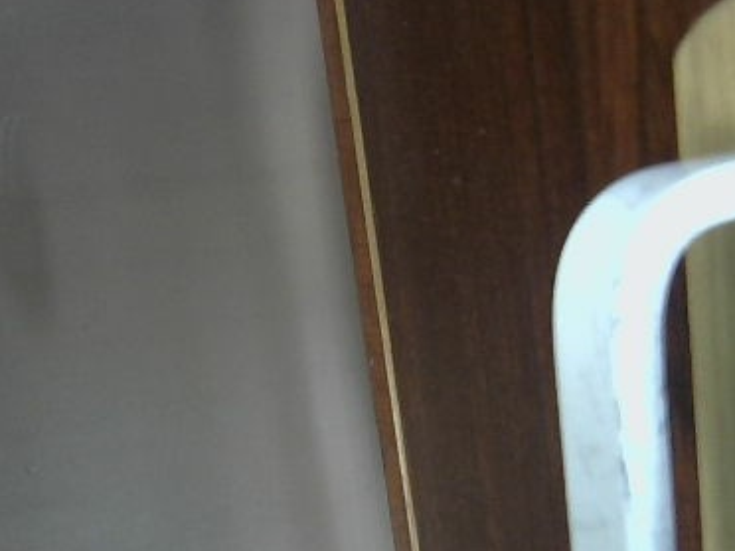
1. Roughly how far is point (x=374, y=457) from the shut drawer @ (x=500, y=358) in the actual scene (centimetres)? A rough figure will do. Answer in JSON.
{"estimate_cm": 10}
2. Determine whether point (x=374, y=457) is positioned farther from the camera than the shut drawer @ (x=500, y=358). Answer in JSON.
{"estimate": true}
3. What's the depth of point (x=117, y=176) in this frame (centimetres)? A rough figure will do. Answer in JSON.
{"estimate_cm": 24}
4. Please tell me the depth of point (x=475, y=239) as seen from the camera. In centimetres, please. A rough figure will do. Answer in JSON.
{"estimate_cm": 20}
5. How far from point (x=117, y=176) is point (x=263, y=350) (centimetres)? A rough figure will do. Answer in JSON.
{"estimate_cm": 7}
